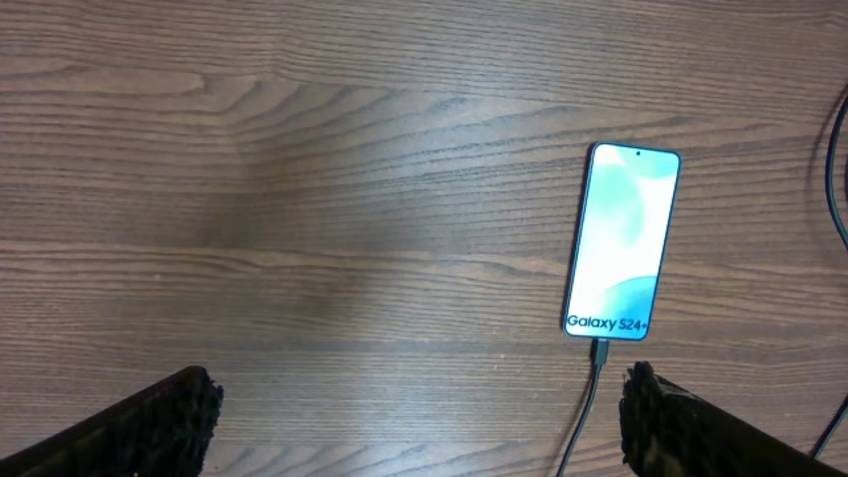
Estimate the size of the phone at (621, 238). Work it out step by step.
True size ≈ 15.4 cm
Edge pixels: (605, 337), (637, 147)
Apparent size = sqrt((637 - 605)^2 + (337 - 147)^2) = 193 px
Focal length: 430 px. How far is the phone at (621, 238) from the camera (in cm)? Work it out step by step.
Depth = focal length * true size / apparent size = 430 * 15.4 / 193 = 34.3 cm
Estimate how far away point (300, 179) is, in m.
0.317
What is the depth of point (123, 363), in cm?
32.3
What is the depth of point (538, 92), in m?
0.328
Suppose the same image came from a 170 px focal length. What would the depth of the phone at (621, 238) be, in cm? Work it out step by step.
Depth = focal length * true size / apparent size = 170 * 15.4 / 193 = 13.6 cm
